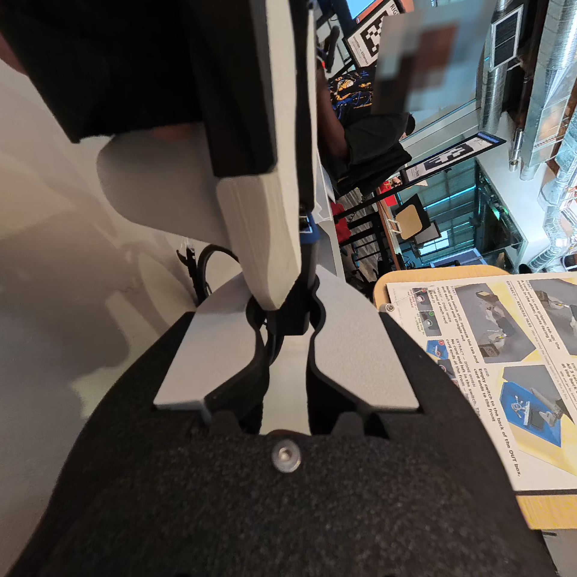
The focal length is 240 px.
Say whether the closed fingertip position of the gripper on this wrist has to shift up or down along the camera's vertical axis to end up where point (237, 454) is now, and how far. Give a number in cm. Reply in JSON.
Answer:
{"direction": "down", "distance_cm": 4.4}

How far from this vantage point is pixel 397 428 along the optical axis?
0.058 metres

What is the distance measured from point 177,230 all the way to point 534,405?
46.9 cm

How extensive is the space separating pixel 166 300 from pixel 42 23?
0.194m

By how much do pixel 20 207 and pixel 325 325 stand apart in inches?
8.05

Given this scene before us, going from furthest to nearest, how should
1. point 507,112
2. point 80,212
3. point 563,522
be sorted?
point 507,112 > point 563,522 > point 80,212

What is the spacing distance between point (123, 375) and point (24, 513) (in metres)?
0.131

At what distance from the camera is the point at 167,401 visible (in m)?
0.062

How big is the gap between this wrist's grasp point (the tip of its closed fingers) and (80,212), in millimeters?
166

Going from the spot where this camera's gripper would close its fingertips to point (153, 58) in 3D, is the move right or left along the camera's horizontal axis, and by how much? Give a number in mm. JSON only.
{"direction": "left", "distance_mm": 26}

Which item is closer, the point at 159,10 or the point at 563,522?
the point at 159,10

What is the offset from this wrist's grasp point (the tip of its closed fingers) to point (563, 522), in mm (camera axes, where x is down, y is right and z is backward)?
(272, 308, -128)

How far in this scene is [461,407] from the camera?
6.2 centimetres

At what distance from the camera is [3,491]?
0.383 feet

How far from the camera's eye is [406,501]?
0.043 metres

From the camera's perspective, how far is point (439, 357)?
0.355m

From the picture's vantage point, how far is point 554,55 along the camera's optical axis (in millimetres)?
2659

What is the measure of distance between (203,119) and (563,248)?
561.4 centimetres

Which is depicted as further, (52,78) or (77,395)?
(77,395)

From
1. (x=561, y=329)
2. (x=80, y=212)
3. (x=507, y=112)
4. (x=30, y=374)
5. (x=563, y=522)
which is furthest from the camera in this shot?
(x=507, y=112)

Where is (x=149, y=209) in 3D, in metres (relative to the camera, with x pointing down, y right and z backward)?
(-0.024, -0.042, -0.073)

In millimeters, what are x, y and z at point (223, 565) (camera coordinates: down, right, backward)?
(42, -10, -37)

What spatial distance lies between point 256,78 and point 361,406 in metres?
0.074

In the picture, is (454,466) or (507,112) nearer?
(454,466)

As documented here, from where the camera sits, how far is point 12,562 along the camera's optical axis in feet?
0.371

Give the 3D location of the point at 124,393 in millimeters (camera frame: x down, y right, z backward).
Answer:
(28, -44, -64)

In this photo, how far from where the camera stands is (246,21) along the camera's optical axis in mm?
37
